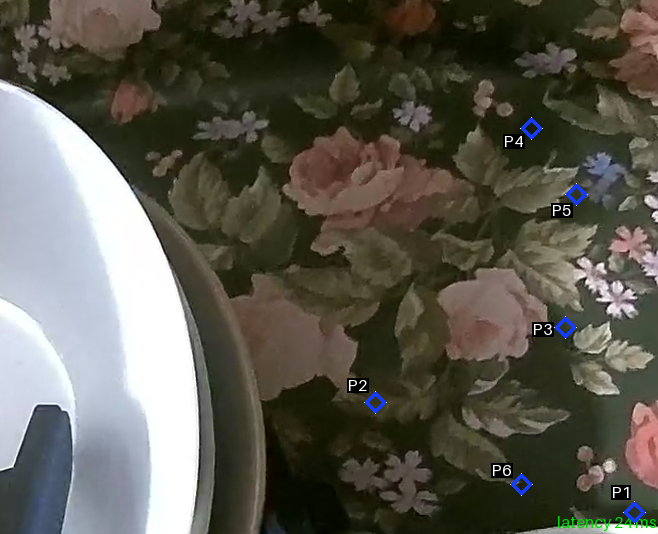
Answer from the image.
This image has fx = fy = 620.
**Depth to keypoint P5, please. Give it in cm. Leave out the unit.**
21.3

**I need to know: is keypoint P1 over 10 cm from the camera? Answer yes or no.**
Yes.

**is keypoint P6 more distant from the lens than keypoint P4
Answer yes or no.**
No.

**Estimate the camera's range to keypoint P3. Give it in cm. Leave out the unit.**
18.6

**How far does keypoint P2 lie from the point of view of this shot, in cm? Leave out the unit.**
17.7

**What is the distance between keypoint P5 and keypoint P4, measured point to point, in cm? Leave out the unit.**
3.5

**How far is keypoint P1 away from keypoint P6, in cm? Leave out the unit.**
3.6

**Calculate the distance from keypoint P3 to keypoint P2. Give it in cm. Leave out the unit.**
6.5

